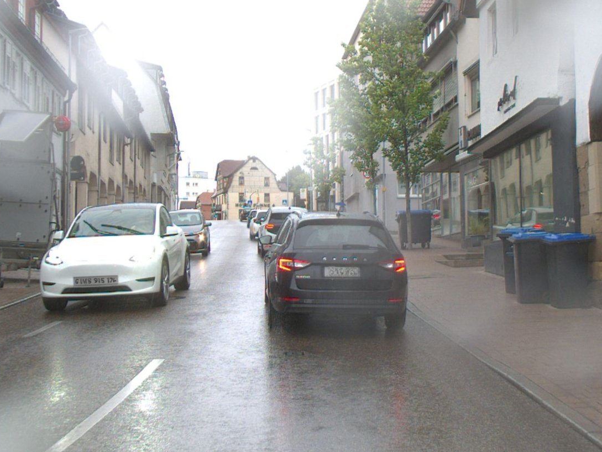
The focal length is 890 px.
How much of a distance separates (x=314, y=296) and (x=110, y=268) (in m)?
4.67

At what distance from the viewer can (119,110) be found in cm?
5559

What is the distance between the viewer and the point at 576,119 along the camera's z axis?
14239mm

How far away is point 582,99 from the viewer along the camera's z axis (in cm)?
1398

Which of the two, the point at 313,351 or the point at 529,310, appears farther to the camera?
the point at 529,310

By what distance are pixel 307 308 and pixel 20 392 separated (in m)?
3.66

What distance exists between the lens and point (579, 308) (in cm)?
1318

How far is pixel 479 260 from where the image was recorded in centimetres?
2282

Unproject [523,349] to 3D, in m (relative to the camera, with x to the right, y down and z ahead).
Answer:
(2.37, 1.26, 9.55)

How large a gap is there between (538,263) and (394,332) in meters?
4.40

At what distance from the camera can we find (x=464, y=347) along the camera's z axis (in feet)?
33.4

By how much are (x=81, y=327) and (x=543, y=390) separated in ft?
21.9

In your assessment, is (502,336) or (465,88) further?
(465,88)

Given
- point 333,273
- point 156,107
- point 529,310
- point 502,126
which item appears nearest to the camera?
point 333,273

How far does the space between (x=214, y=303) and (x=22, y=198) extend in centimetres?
671

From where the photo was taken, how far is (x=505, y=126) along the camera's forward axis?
55.6ft

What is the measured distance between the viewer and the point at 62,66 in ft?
124

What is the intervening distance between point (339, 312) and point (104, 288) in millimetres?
4853

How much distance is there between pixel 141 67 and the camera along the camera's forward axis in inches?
2909

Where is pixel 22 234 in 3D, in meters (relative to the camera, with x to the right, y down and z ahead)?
(-5.97, 0.18, 19.14)

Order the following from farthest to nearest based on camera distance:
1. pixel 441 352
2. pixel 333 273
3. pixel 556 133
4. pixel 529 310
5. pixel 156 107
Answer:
pixel 156 107 → pixel 556 133 → pixel 529 310 → pixel 333 273 → pixel 441 352

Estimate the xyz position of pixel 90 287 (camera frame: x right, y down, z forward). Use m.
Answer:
(-3.26, 0.90, 13.87)
